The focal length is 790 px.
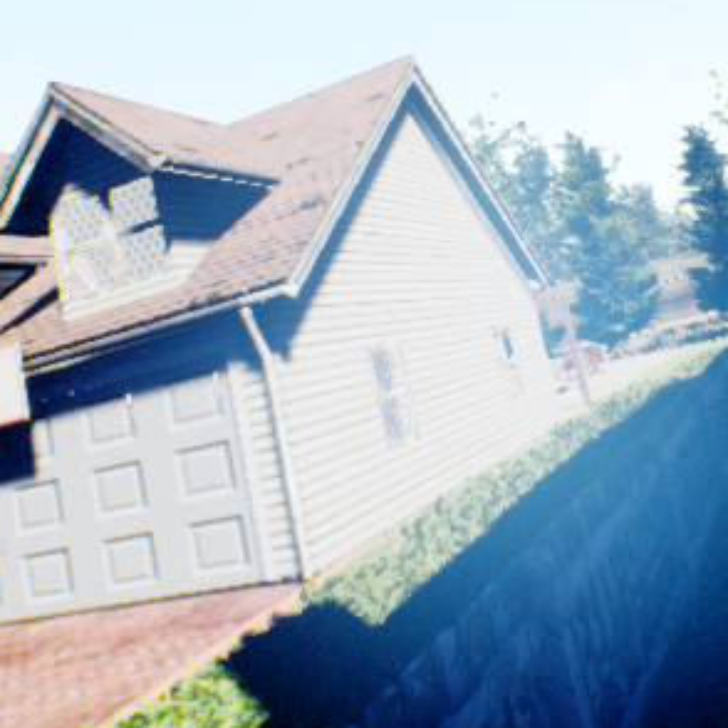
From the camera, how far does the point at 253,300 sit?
9.90 meters

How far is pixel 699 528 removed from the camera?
259 inches

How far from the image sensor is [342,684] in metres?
6.32

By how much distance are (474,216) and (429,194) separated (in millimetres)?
2068

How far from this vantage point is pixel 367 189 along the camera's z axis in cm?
1303

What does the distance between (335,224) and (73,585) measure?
6.03 metres

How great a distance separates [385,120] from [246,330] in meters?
4.83

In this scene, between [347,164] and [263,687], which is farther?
[347,164]

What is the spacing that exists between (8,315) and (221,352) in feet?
16.2

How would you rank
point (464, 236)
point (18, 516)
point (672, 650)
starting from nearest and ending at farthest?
point (672, 650)
point (18, 516)
point (464, 236)

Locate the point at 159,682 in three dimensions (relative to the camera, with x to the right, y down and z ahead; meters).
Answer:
(-1.74, 2.76, 8.28)

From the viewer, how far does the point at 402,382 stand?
12957 millimetres

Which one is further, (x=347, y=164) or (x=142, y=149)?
(x=347, y=164)

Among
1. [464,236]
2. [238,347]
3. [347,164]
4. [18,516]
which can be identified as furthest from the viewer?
[464,236]

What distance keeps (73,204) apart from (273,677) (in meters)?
7.87

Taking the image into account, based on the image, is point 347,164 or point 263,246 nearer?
point 263,246

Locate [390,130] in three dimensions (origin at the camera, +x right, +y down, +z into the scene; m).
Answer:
(0.47, -4.30, 14.16)

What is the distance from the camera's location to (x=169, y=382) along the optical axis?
37.1ft

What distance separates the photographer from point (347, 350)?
11651 millimetres

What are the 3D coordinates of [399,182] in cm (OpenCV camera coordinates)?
(65, -331, 1409)

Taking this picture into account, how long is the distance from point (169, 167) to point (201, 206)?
1.32 meters

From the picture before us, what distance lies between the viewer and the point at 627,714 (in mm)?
4044

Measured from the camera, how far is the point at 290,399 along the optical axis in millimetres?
10373
